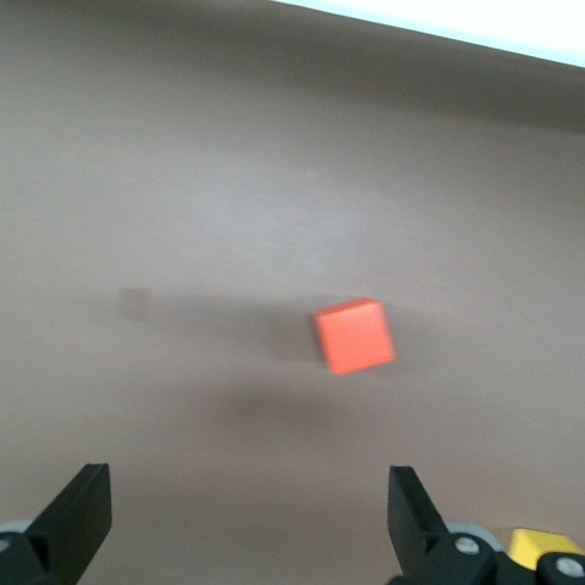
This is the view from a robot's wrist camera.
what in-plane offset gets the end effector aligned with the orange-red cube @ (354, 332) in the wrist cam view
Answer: To point right at the orange-red cube @ (354, 332), I need to shift 7.0 centimetres right and 1.5 centimetres up.
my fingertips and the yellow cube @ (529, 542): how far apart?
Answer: The distance separating the yellow cube @ (529, 542) from the fingertips is 39.0 centimetres.
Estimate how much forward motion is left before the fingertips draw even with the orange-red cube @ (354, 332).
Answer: The remaining forward travel before the fingers are even with the orange-red cube @ (354, 332) is 22.2 centimetres.
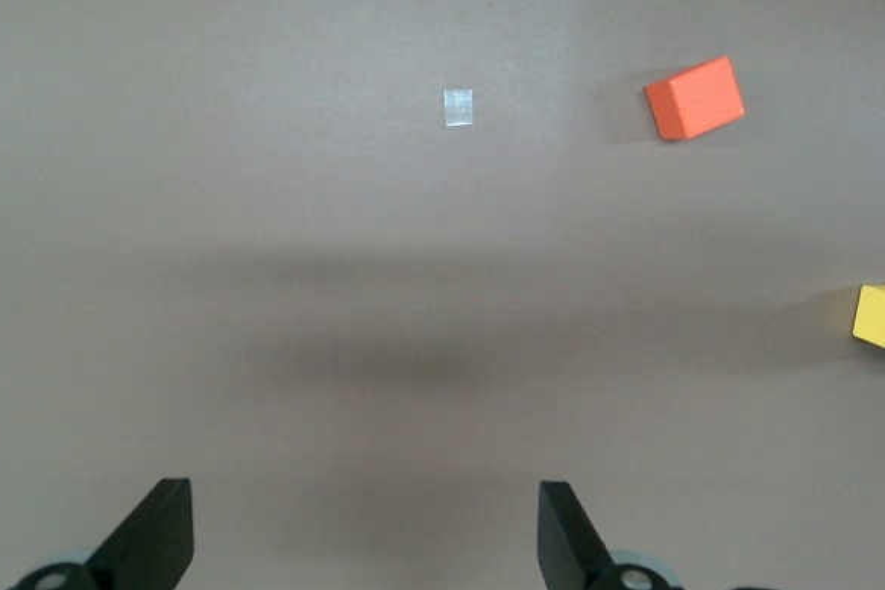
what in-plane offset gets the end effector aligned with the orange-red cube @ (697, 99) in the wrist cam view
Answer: To point right at the orange-red cube @ (697, 99), I need to shift 24.4 centimetres right and 17.3 centimetres up.
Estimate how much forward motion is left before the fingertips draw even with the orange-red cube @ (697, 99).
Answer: The remaining forward travel before the fingers are even with the orange-red cube @ (697, 99) is 31.9 centimetres.
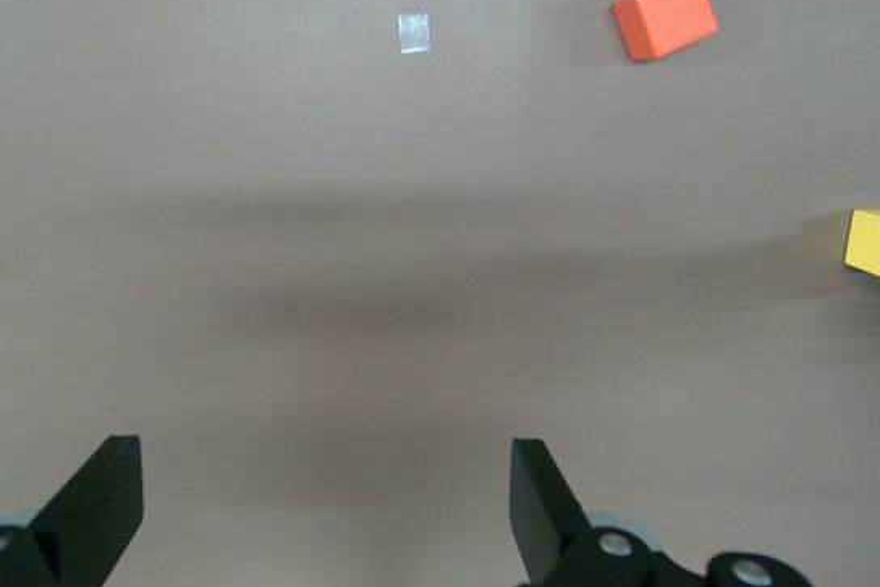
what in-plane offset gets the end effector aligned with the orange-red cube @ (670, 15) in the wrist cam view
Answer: To point right at the orange-red cube @ (670, 15), I need to shift 23.7 centimetres right and 18.5 centimetres up.
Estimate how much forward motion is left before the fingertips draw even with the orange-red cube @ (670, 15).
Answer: The remaining forward travel before the fingers are even with the orange-red cube @ (670, 15) is 32.0 centimetres.
